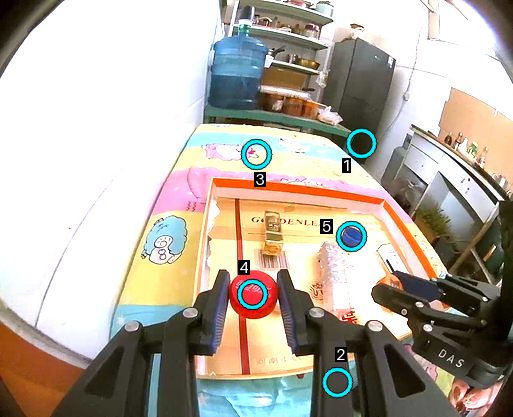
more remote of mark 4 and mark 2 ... Mark 4
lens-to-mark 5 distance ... 23.1 cm
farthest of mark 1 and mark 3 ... Mark 1
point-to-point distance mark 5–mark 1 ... 217.1 cm
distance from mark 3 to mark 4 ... 37.8 cm
